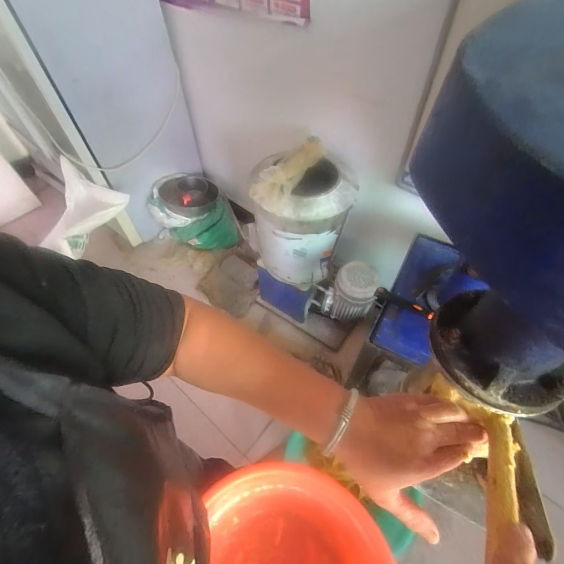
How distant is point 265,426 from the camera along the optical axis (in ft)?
4.333

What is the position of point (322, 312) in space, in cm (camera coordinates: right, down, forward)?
(19.0, 14.1, 145.0)

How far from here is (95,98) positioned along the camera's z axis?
1.353m

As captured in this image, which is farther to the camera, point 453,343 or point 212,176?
point 212,176

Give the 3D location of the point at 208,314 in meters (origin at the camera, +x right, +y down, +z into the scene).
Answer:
(-0.082, 0.036, 0.347)

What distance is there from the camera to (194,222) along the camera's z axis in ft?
5.557

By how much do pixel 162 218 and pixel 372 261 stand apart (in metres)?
1.137

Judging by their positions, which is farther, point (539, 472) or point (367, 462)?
point (539, 472)

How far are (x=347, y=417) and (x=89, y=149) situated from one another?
166.8 cm

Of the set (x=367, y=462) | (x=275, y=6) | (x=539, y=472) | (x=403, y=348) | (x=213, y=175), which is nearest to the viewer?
(x=367, y=462)

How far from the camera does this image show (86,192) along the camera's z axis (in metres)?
1.861

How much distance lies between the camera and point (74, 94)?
1302 mm

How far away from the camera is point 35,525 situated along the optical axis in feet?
0.489

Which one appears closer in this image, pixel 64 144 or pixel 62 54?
pixel 62 54

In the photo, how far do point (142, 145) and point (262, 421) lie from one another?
59.48 inches

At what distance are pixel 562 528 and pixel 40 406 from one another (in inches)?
78.40

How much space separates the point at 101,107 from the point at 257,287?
1.120m

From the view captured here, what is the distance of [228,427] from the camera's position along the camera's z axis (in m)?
1.331

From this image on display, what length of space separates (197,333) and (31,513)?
7.78 inches

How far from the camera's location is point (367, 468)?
11.39 inches

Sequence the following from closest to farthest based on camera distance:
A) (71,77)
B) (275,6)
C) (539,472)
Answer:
(275,6) → (71,77) → (539,472)

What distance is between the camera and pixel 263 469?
65.3cm

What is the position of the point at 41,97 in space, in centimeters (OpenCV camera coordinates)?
(-106.6, -81.9, 138.4)
